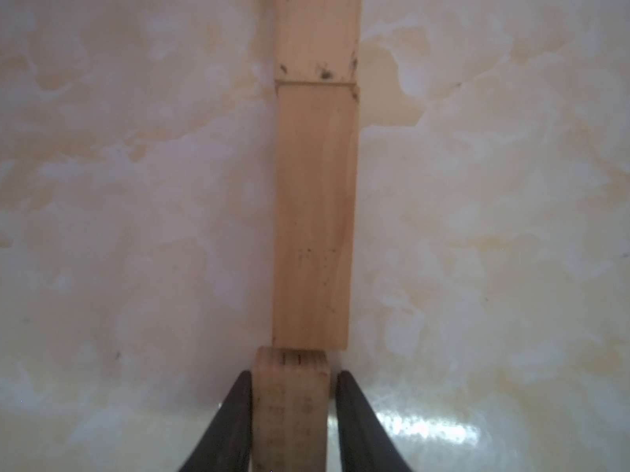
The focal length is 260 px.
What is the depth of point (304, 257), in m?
0.077
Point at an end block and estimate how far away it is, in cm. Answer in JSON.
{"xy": [291, 408], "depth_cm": 7.9}
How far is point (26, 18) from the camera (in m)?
0.087
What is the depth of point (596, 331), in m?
0.095
